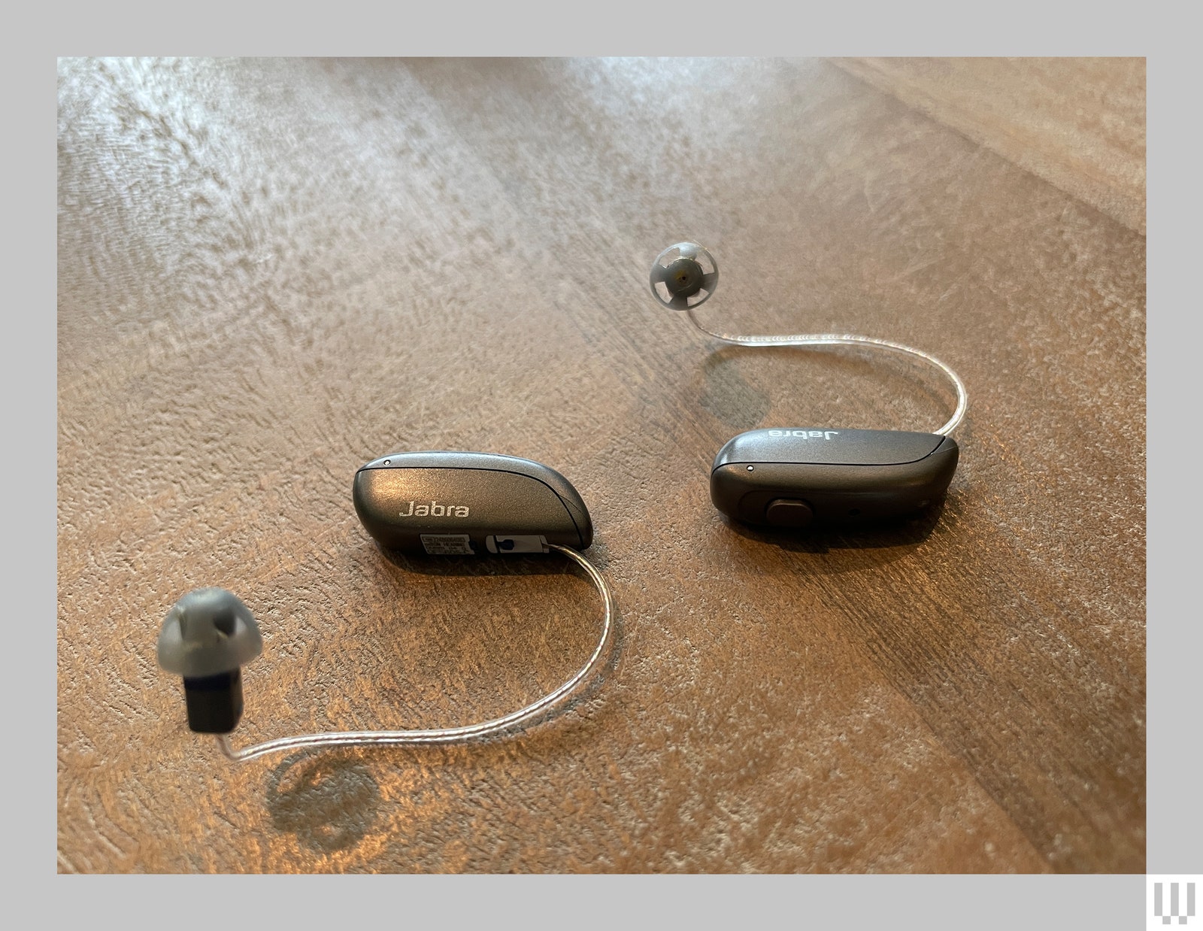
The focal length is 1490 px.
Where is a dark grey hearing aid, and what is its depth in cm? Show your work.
Pixel: (418, 531)
Opposite edges: (186, 689), (577, 495)
Apparent size = √((577 - 186)² + (689 - 495)²) = 436 px
Real size ≈ 4.5 cm
Depth = focal length × real size / apparent size = 1490 × 4.5 / 436 = 15.4 cm
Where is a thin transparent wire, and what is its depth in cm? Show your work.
Pixel: (448, 732)
Opposite edges: (234, 760), (610, 634)
Apparent size = √((610 - 234)² + (760 - 634)²) = 397 px
Real size ≈ 3.9 cm
Depth = focal length × real size / apparent size = 1490 × 3.9 / 397 = 14.6 cm
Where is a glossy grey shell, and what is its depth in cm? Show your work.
Pixel: (830, 473)
Opposite edges: (710, 480), (956, 468)
Apparent size = √((956 - 710)² + (480 - 468)²) = 246 px
Real size ≈ 2.6 cm
Depth = focal length × real size / apparent size = 1490 × 2.6 / 246 = 15.7 cm
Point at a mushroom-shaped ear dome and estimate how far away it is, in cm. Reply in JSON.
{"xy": [208, 634], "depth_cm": 13.3}
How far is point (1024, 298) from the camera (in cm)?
18.0
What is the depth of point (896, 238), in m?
0.189
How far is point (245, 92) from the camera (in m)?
0.212
